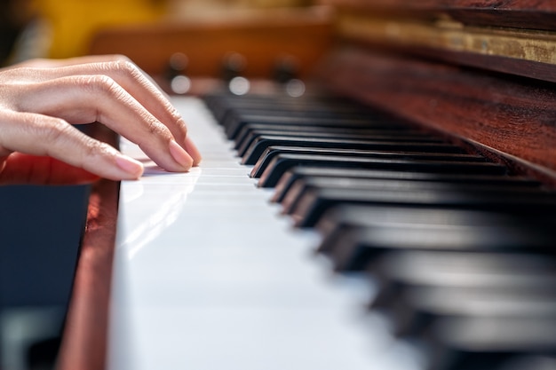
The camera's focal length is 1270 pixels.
**Roughly how far is the black piano key near (391, 176) from the spot at (498, 288) in the actual scene, in m?**
0.099

**is the black piano key near (391, 176) closer than 0.57 m to the camera
Answer yes or no.**
yes

**What depth does the camera see the spot at (274, 172) at, in m?**
0.430

**Say the depth of the spot at (512, 292). Answer in m.**
0.319

**What's the distance to the spot at (498, 288) from the camera position, in m?**
0.320

**Report the depth value at the spot at (337, 226). Answer in m.**
0.359

